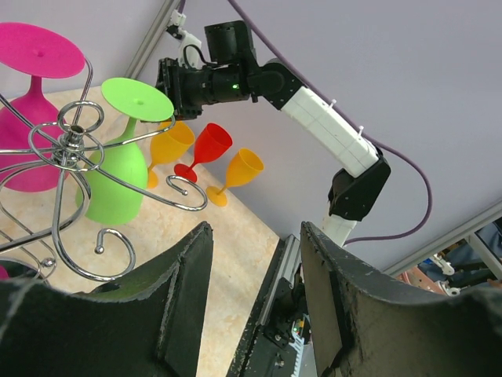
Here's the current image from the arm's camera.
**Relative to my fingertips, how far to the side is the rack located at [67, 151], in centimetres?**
It's 15.6 cm left.

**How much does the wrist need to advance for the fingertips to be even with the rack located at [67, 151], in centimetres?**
Roughly 10.1 cm ahead of the tips.

